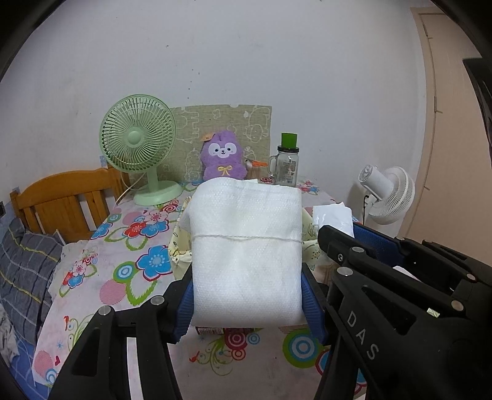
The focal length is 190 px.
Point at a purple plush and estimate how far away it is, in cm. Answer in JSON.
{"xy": [221, 156], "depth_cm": 56.5}
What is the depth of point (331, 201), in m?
0.552
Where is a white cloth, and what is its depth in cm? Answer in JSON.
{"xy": [245, 227], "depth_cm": 10.2}
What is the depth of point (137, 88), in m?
0.471
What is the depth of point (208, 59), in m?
0.479
